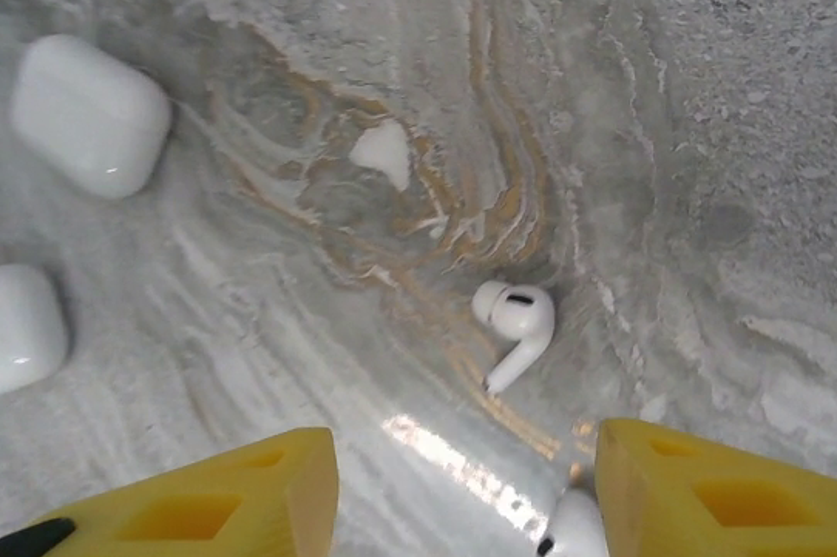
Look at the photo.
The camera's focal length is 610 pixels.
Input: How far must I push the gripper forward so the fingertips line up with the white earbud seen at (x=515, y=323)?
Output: 2.4 inches.
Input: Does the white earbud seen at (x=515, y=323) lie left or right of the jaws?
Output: Right.
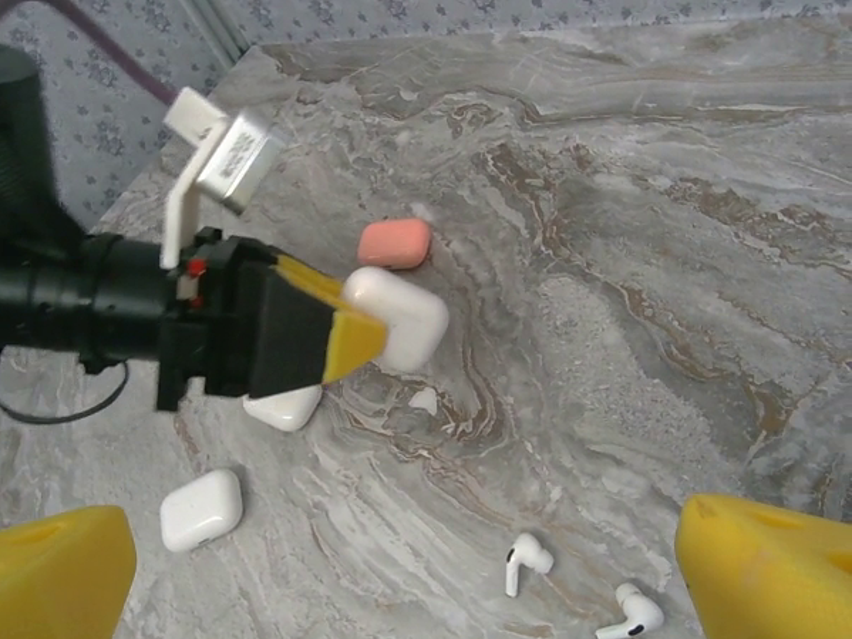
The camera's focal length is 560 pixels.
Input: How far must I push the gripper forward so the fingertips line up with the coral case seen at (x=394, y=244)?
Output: 14.0 inches.
